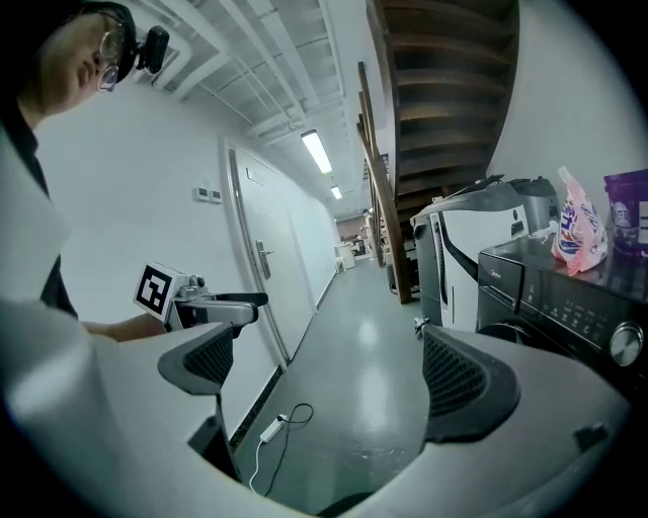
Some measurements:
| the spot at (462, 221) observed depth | 57.8 cm |
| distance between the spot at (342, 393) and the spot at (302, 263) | 154.3 cm |
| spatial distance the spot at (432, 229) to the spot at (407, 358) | 94.3 cm |
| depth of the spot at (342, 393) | 81.3 cm |
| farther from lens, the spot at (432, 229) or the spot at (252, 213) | the spot at (252, 213) |
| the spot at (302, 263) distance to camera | 206.0 cm |
